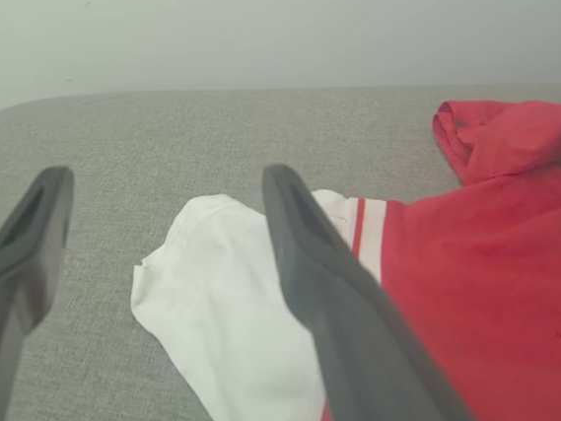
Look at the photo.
Q1. Which is the more faraway one, the point at 66,92 or the point at 241,175?
A1. The point at 66,92 is the more distant one.

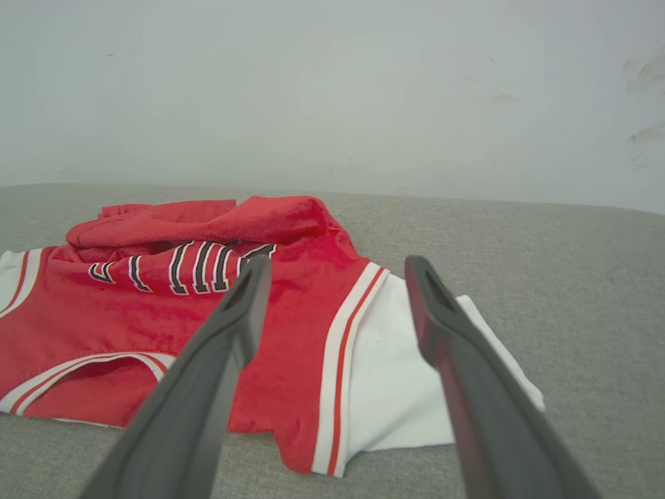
Q2. Which is the more faraway one, the point at 380,347 or the garment at pixel 100,312?
A2. The garment at pixel 100,312 is the more distant one.

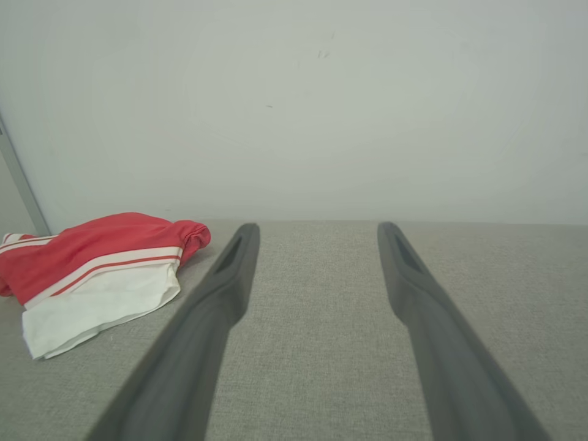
Q3. Which is the more faraway one, the point at 70,68 or the garment at pixel 92,276?
A3. The point at 70,68 is the more distant one.

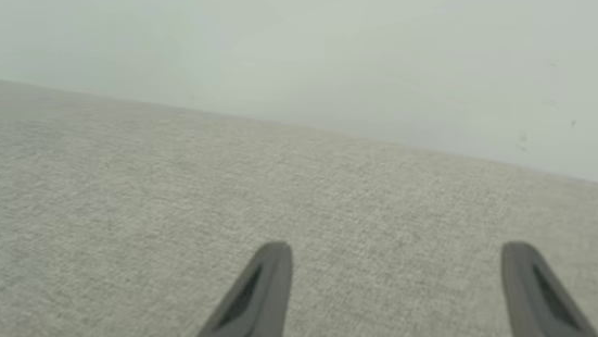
Q4. Which is the more faraway one, the point at 33,277 or the point at 109,134?
A4. The point at 109,134 is the more distant one.

